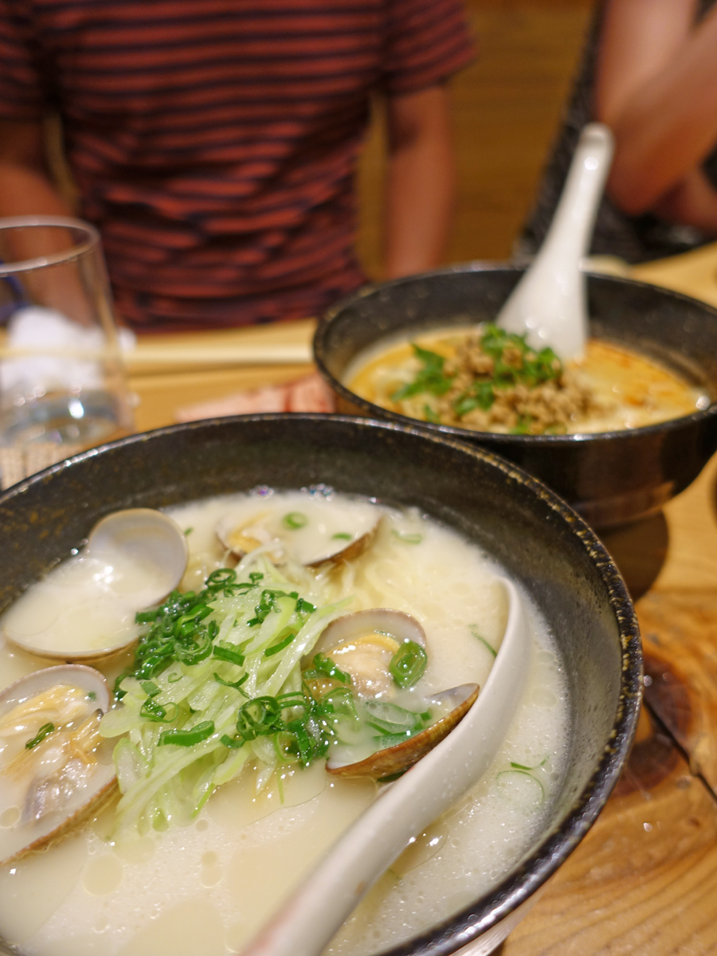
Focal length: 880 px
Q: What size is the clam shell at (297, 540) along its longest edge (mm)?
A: 52 millimeters.
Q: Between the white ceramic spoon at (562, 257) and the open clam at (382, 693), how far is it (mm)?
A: 246 millimeters.
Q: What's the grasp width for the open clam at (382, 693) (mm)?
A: 44 millimeters.
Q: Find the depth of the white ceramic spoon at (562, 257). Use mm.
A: 404 millimeters.
